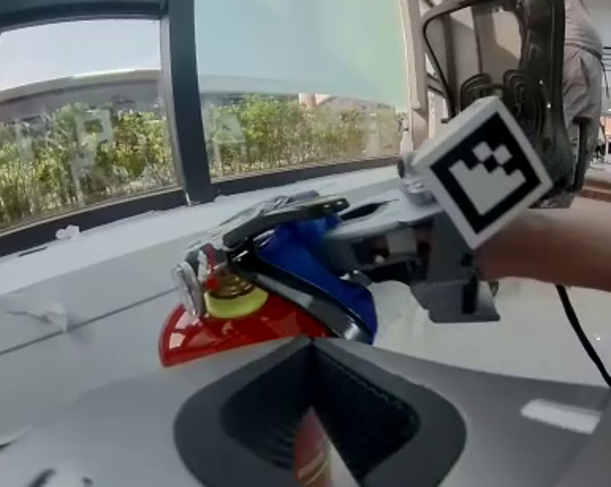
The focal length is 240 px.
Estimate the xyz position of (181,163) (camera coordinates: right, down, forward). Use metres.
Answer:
(-0.350, -0.220, 0.603)

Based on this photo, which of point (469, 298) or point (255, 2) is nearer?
point (469, 298)

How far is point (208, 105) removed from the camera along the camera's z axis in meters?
0.69

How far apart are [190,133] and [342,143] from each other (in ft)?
2.63

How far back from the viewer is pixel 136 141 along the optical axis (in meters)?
0.59

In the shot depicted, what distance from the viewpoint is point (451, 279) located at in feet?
0.48

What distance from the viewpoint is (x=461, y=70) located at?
181.0cm

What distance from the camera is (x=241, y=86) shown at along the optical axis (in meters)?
0.74

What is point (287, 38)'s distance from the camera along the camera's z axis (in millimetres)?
786

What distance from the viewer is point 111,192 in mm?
578

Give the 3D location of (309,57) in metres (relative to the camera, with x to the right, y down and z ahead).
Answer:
(0.017, -0.825, 0.882)

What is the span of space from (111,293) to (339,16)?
57.65 inches

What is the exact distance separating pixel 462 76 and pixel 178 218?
282.5cm

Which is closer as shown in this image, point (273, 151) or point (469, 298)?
point (469, 298)

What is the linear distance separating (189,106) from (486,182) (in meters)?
0.71

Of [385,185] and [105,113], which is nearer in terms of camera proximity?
[105,113]

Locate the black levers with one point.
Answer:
(277, 214)

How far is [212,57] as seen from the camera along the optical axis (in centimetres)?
63.5
